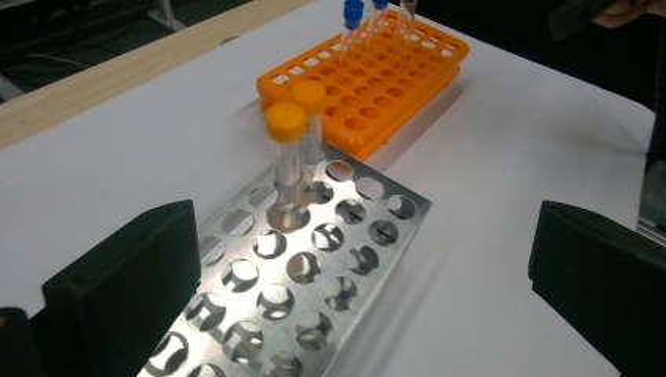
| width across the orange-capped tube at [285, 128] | 20 mm |
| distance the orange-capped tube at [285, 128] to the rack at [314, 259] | 73 mm |
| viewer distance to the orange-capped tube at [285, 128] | 175 mm |
